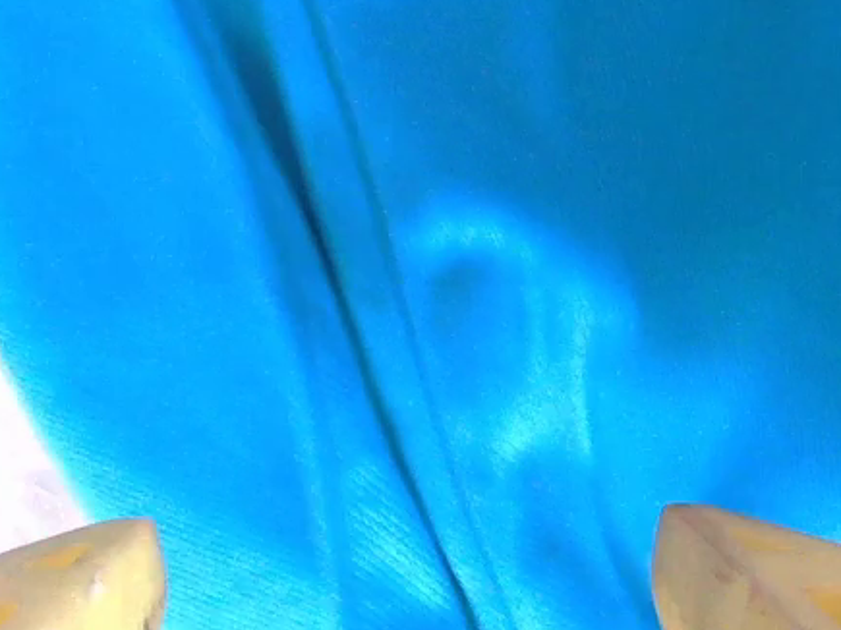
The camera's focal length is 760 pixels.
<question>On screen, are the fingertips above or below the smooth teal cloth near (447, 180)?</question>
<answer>Below.</answer>
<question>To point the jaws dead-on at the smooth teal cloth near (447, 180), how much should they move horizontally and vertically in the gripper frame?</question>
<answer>Right: 0.9 centimetres, up: 2.1 centimetres.</answer>
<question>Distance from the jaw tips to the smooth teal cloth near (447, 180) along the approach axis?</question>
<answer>Approx. 7.6 centimetres.</answer>
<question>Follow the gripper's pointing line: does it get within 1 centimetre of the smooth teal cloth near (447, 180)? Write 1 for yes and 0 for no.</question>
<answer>0</answer>
